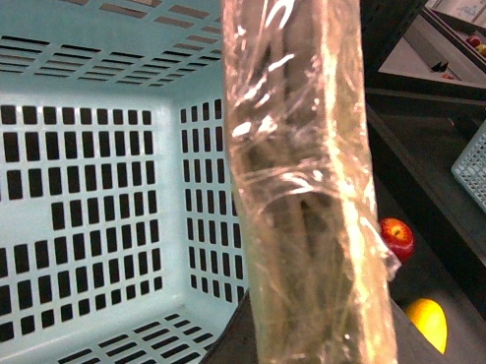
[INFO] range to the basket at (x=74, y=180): 12.5 inches
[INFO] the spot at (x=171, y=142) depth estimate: 14.0 inches
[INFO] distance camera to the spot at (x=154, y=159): 14.1 inches
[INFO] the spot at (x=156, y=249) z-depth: 14.1 inches
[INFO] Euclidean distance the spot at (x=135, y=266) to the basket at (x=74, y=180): 3.5 inches
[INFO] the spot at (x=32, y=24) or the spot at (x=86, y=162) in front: the spot at (x=32, y=24)
